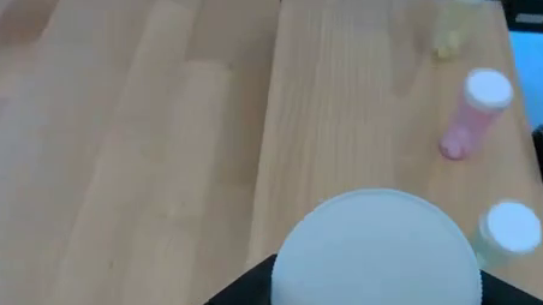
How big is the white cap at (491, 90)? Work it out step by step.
Physical span ≈ 2.7 cm
Opposite edges: (465, 90), (512, 90)
Span in pixels = 512 - 465 = 47 px
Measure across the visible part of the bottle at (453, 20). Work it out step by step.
Physical span ≈ 2.6 cm
Opposite edges: (439, 15), (472, 28)
Span in pixels = √((472 - 439)² + (28 - 15)²) = 35 px
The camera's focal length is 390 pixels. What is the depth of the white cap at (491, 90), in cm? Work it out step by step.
Depth = focal length · physical span / span in pixels = 390 · 2.7 / 47 = 22.4 cm
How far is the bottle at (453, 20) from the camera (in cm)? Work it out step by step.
Depth = focal length · physical span / span in pixels = 390 · 2.6 / 35 = 29.0 cm
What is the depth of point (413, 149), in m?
0.28
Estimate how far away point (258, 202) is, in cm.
25.4
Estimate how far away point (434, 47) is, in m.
0.32
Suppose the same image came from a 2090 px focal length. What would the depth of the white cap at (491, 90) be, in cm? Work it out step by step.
Depth = focal length · physical span / span in pixels = 2090 · 2.7 / 47 = 120.1 cm
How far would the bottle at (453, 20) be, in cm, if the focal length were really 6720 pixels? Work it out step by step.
Depth = focal length · physical span / span in pixels = 6720 · 2.6 / 35 = 499.2 cm
